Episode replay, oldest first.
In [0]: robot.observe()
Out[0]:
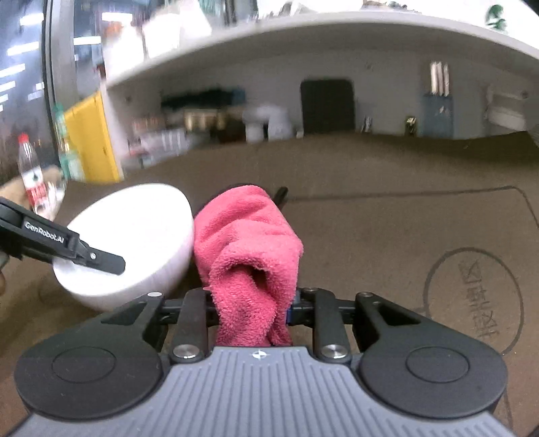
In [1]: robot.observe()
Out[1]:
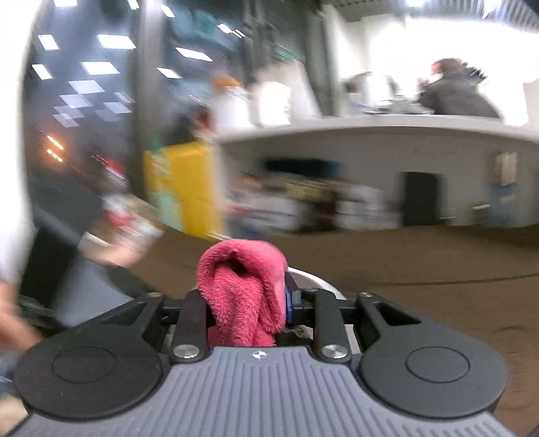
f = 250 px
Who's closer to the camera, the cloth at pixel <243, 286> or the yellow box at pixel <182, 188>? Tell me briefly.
The cloth is closer.
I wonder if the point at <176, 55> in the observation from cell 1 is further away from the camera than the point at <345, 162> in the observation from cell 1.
Yes.
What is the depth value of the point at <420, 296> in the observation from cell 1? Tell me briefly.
Looks like 243 mm.
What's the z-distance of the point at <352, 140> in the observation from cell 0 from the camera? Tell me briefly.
Looks like 292 mm.
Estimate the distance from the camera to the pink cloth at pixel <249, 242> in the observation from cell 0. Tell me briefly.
Depth: 103 mm.
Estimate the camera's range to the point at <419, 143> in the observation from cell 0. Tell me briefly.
I'd say 262 mm.
